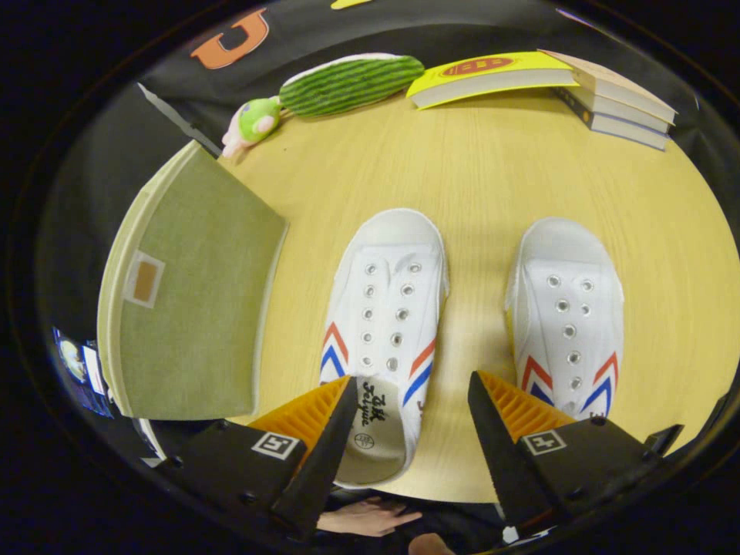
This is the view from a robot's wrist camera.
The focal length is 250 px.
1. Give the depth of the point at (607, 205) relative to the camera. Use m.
Depth: 0.164 meters.
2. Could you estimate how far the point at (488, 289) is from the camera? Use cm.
Estimated at 19.1 centimeters.
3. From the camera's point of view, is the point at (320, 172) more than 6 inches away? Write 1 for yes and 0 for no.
1
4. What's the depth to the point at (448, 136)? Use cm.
It's 27.5 centimeters away.
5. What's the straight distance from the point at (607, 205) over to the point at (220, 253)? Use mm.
Approximately 393 millimeters.
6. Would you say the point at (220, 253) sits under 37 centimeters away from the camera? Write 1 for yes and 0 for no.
1
